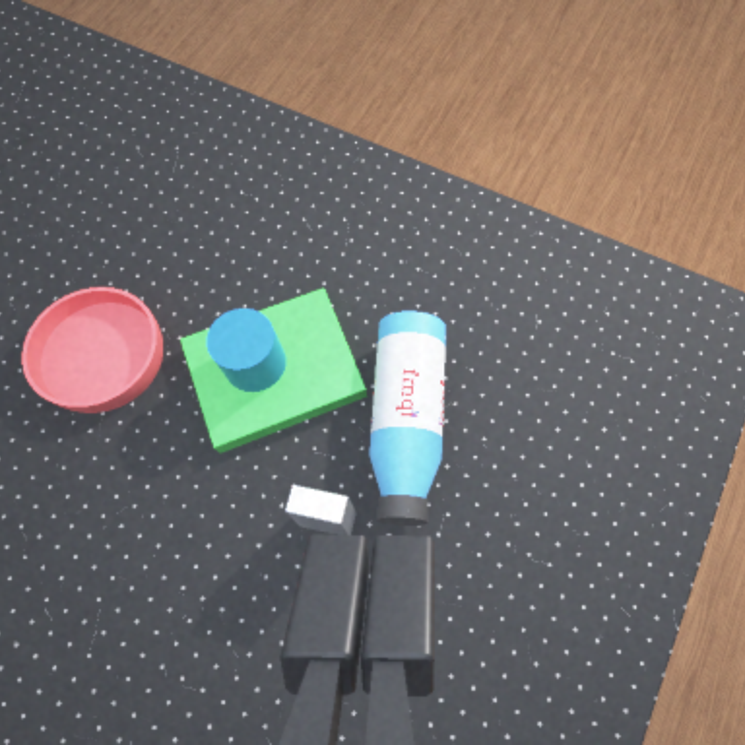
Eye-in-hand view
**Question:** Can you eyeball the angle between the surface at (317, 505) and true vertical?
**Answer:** 89 deg

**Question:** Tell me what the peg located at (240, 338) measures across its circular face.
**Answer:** 4.1cm

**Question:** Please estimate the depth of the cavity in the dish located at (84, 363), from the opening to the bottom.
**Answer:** 1.5cm

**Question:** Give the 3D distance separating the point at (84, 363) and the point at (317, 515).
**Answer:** 21.0cm

